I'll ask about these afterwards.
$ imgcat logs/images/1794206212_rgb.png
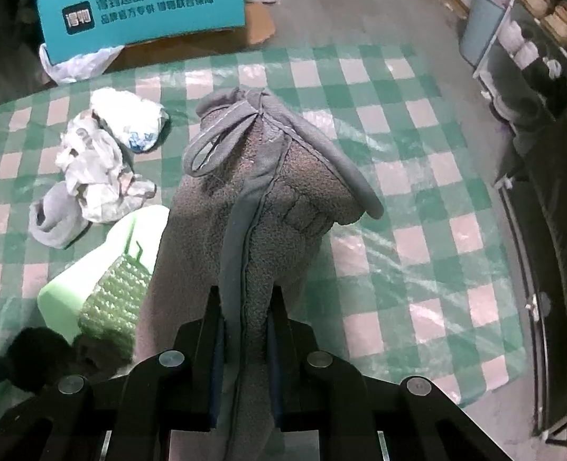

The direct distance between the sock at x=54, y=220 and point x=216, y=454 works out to 23.4 cm.
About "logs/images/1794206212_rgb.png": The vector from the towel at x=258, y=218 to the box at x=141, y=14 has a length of 49.0 cm.
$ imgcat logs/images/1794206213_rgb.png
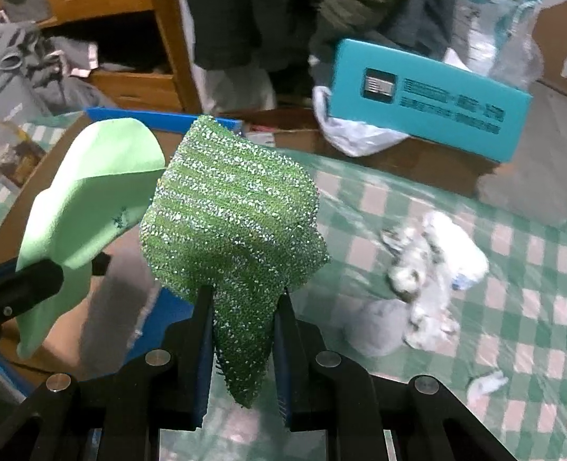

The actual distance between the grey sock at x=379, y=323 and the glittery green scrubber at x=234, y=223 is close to 21.1 cm.
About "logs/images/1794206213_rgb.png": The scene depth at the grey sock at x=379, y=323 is 27.8 cm.
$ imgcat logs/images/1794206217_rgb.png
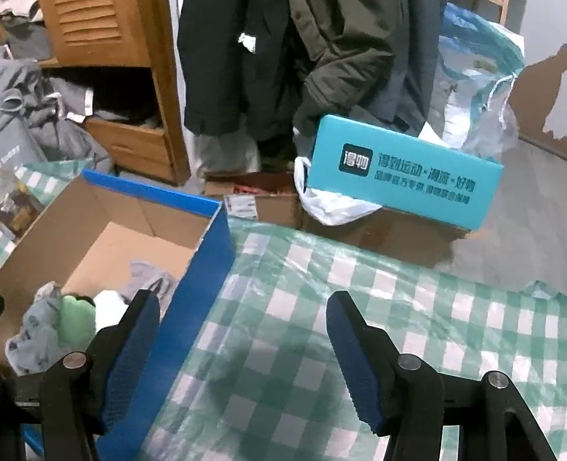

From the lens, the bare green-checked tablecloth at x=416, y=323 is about 38.4 cm away.
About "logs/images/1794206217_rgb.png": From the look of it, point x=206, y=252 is 32.2 cm from the camera.
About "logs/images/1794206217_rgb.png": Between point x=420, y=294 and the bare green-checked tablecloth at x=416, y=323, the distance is 3.9 cm.
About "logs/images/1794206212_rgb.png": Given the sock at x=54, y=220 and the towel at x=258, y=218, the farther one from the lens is the sock.
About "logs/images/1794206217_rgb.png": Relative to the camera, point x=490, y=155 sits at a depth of 50.6 cm.
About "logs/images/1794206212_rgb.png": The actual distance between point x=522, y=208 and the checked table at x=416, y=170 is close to 65.7 cm.
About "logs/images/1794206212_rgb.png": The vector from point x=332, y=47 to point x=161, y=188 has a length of 25.9 cm.
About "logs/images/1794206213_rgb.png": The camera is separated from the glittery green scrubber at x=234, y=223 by 11.7 cm.
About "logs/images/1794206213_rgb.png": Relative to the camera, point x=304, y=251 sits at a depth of 12.0 cm.
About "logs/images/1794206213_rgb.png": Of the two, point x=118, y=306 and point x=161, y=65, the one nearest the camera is point x=118, y=306.
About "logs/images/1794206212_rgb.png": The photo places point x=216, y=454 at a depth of 10.3 cm.
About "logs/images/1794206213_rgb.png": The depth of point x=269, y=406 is 27.3 cm.
